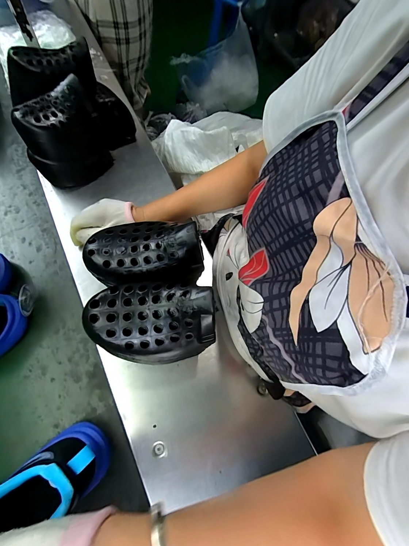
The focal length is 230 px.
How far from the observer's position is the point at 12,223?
0.438 metres

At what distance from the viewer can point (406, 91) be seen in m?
0.157

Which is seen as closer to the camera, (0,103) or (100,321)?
(100,321)

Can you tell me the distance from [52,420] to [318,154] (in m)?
0.463

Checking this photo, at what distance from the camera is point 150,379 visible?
35.5cm

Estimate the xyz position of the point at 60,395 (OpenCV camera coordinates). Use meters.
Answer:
(-0.214, 0.183, 0.349)

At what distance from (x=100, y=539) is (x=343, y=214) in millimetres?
321

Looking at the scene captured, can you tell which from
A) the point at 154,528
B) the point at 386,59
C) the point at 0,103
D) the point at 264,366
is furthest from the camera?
the point at 0,103

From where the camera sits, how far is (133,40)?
850 mm

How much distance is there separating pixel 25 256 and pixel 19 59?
30.9cm

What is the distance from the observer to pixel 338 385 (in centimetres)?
17.6

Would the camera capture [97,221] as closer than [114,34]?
Yes

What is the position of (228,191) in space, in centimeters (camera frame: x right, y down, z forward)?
(4.0, -13.3, 38.4)

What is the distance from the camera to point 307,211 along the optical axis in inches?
7.85

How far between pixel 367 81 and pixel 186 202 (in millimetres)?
265

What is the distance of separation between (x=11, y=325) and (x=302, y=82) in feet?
1.621

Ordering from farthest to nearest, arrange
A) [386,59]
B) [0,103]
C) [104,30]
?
[104,30] > [0,103] > [386,59]

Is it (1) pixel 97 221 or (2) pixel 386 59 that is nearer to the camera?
(2) pixel 386 59

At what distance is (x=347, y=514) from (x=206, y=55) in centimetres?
179.5

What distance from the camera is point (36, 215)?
451 millimetres

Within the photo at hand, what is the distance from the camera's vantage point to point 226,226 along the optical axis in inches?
18.18

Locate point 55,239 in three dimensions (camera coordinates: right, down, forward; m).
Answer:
(-0.277, -0.062, 0.435)

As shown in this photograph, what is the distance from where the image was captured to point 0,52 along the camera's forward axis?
572mm
